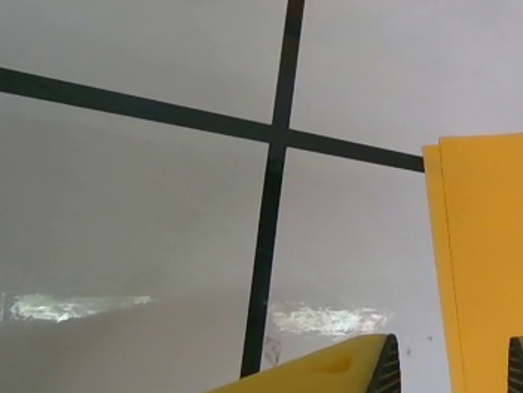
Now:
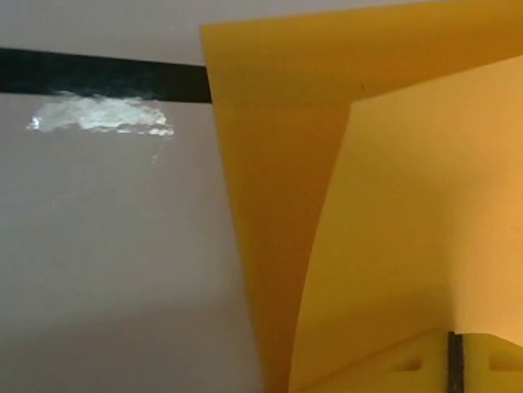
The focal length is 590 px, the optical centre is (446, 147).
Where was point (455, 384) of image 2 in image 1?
on the gripper
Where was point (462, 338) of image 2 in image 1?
on the gripper
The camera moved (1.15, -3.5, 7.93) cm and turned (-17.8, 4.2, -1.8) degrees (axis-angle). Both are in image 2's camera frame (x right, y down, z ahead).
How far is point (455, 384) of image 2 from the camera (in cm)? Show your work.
In image 1: it moves with the camera, so can't triangulate
Depth by eye ≈ 7.3 cm
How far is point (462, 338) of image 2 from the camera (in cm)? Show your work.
In image 1: it moves with the camera, so can't triangulate
Depth by eye ≈ 8.7 cm
